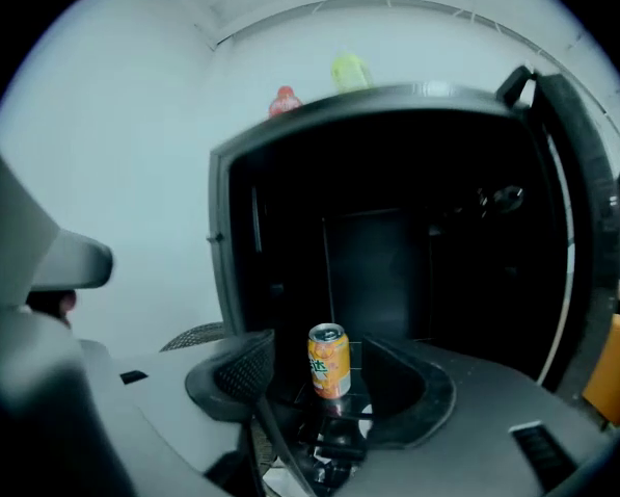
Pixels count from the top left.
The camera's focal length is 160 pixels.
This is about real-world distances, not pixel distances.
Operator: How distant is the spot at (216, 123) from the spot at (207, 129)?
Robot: Roughly 2.3 inches.
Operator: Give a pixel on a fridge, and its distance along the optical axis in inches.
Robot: (418, 229), 13.8 inches
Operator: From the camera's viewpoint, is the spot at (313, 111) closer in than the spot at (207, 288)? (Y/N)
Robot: Y.
